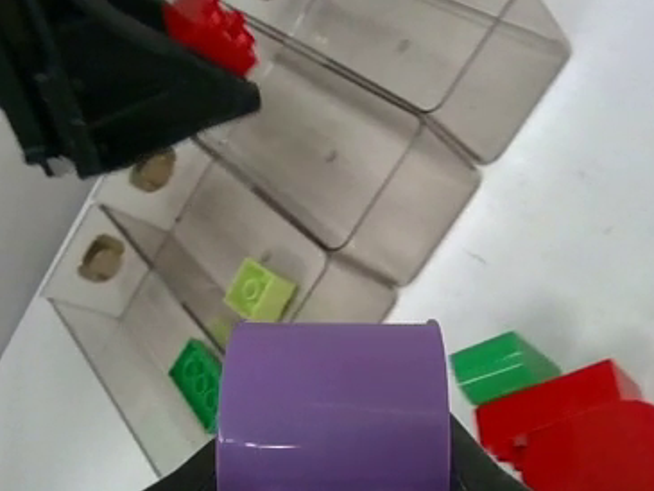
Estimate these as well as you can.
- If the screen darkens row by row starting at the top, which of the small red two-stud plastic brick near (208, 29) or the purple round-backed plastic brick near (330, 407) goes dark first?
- the small red two-stud plastic brick
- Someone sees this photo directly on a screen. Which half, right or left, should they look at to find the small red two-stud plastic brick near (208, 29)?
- left
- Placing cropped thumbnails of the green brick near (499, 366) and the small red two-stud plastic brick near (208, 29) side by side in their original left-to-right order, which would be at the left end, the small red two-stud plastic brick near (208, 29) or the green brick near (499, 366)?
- the small red two-stud plastic brick
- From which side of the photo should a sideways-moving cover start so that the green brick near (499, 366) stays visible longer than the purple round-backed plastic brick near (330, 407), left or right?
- left
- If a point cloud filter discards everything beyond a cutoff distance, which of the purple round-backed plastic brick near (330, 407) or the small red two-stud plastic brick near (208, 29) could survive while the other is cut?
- the purple round-backed plastic brick
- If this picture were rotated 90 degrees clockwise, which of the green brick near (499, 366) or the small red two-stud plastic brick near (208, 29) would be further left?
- the green brick
